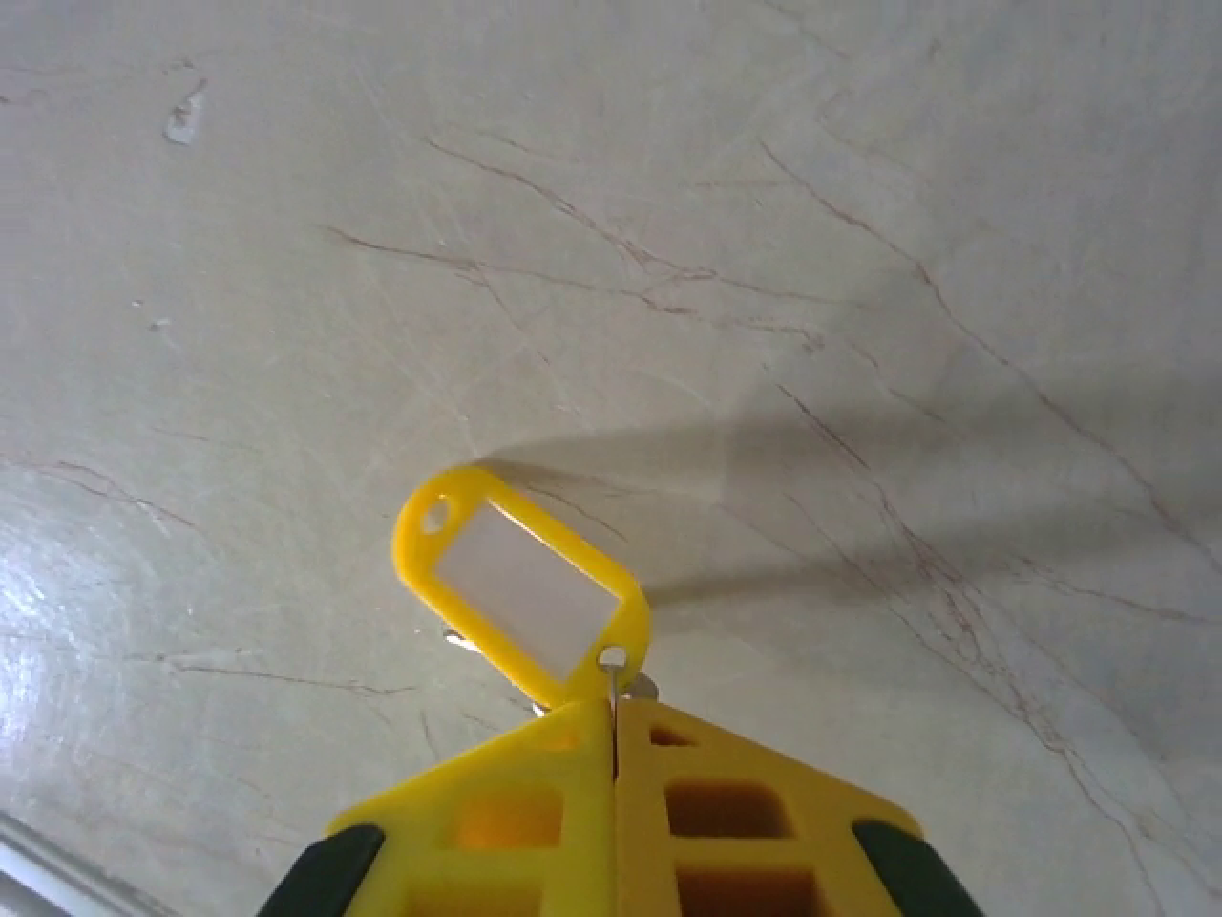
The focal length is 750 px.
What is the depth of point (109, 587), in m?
0.150
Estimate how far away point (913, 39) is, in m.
0.095
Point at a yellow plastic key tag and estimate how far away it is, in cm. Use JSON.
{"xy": [510, 577], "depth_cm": 11.8}
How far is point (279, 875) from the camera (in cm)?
15.5
